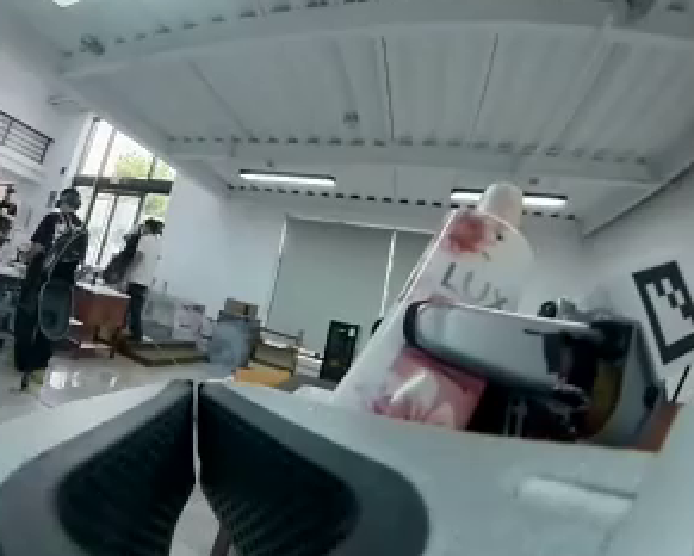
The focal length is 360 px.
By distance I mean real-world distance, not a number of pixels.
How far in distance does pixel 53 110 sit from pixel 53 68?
229.2 cm

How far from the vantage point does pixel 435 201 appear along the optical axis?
5101 millimetres

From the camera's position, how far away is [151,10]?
1.80m

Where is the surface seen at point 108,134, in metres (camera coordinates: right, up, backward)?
(-3.360, 2.068, -4.152)

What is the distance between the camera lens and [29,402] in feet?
6.11

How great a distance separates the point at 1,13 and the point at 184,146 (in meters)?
2.67

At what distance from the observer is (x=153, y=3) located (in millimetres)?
1742

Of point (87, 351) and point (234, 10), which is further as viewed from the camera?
point (87, 351)

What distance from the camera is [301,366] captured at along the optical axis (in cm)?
532.2

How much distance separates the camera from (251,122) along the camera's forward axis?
347.9cm

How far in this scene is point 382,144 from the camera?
3.75 m

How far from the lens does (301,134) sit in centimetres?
368.9

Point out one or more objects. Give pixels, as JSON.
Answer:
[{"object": "bottle", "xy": [471, 254]}]

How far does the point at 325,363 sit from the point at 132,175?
384.0cm

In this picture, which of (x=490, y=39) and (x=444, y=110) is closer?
(x=490, y=39)

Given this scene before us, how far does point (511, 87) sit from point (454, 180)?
176.3cm

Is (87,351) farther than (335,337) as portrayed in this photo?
No

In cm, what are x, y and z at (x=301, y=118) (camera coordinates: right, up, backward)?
(-36.5, 153.8, -332.1)
